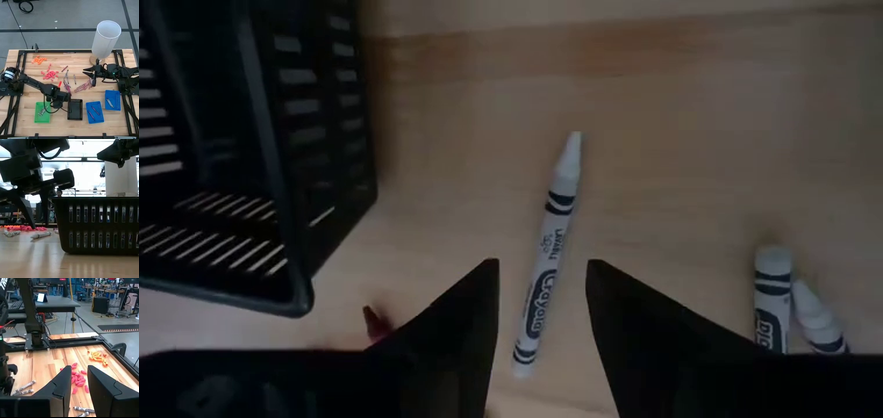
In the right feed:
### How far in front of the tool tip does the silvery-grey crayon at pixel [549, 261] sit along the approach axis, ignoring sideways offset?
about 0.015 metres

